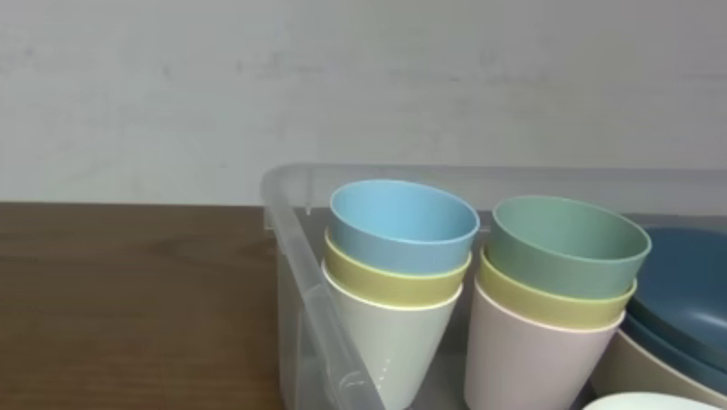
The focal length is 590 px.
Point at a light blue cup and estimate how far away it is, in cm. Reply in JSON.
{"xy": [395, 242], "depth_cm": 27.2}
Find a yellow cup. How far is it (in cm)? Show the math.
Pixel: (545, 307)
Opposite edges: (478, 279), (623, 310)
Span in pixels = √((623 - 478)² + (310 - 279)²) = 148 px
Real span ≈ 6.9 cm
Distance from the camera = focal length × real span / span in pixels = 590 × 6.9 / 148 = 27.5 cm
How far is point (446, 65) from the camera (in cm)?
55.9
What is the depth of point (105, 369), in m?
0.381
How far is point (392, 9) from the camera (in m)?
0.529
